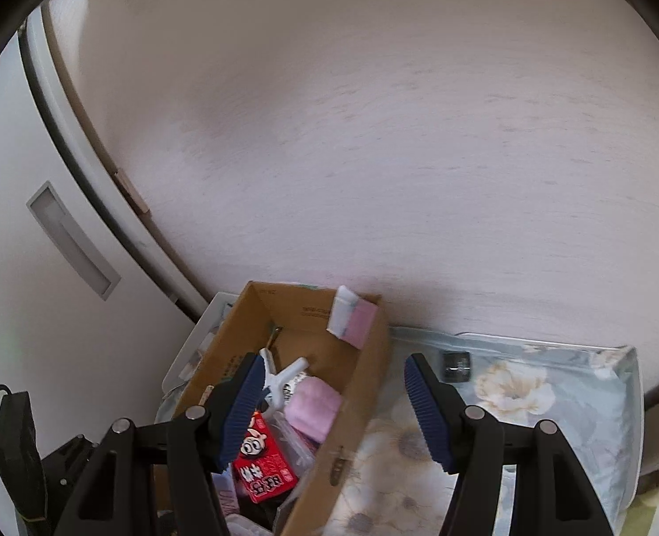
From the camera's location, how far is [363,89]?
0.453 ft

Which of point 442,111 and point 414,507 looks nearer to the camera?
point 442,111

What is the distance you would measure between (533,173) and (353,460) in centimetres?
30.2

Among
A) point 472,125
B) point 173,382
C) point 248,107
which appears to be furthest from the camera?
point 173,382

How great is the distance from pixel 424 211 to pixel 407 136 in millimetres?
57

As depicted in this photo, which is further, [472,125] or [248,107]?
[248,107]

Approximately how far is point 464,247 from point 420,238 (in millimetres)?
36

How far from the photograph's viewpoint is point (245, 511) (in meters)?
0.180

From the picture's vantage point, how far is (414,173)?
0.549 feet

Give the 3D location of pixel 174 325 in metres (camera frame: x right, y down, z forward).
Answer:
(-0.248, 0.087, 0.377)

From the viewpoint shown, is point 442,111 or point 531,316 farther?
point 531,316

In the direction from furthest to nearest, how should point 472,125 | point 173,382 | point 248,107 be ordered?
point 173,382
point 248,107
point 472,125

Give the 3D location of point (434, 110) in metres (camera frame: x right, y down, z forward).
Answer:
(0.060, -0.092, 0.130)

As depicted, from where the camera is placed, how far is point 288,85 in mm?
152

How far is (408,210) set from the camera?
0.190 m

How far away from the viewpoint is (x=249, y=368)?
9.4 centimetres

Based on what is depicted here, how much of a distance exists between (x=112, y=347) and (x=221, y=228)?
24.0cm

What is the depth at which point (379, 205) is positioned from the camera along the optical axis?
198 millimetres

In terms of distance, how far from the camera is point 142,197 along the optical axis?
30.3cm

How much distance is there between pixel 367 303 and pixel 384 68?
208 millimetres

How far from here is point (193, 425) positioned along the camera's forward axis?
0.200 ft

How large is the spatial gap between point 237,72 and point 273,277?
0.234 metres

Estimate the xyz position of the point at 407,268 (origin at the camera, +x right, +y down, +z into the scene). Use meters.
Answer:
(0.068, -0.001, 0.232)
